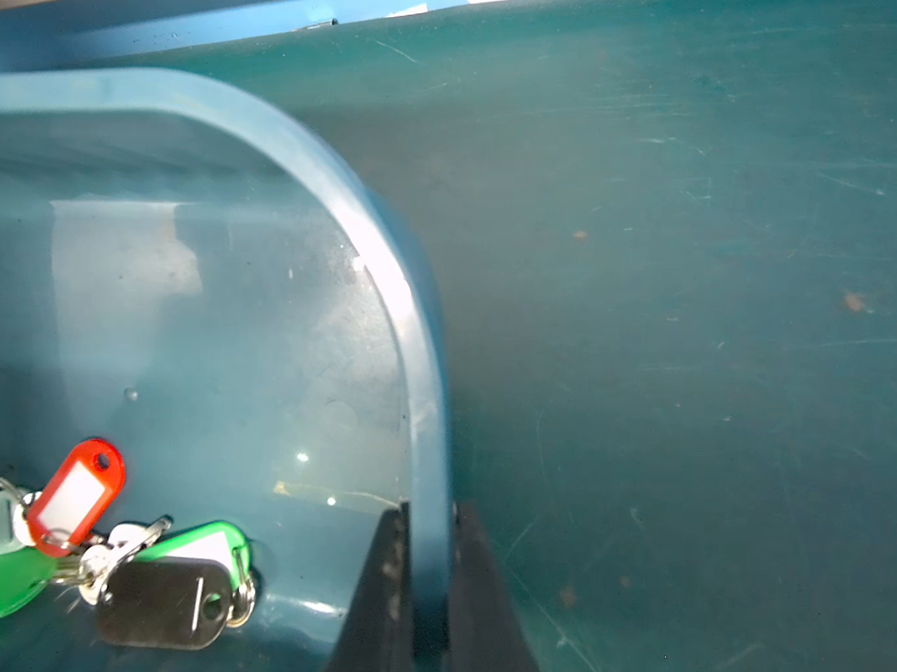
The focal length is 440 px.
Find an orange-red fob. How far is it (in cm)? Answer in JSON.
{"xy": [88, 482], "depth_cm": 14.9}
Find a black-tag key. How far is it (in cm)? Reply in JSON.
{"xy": [167, 599], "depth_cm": 14.3}
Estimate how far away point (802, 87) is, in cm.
20.6
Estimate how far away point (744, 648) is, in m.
0.12
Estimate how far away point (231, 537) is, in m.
0.14
